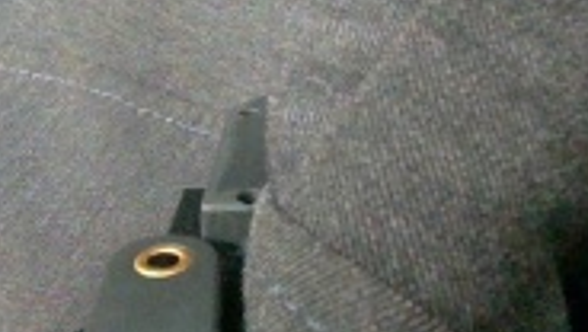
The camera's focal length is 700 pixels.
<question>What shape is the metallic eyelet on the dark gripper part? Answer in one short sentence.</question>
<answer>It is a round ring with a hole in the middle.</answer>
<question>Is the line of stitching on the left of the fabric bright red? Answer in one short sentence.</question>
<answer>No, the stitching is a pale, whitish colour.</answer>
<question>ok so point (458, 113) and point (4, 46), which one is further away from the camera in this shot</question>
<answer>point (4, 46)</answer>
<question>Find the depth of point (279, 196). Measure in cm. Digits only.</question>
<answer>6.8</answer>
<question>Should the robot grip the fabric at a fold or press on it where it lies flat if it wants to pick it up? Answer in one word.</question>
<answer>Fold</answer>
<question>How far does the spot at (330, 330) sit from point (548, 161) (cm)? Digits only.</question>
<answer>2.5</answer>
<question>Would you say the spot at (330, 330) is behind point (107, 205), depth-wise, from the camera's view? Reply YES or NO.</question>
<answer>NO</answer>
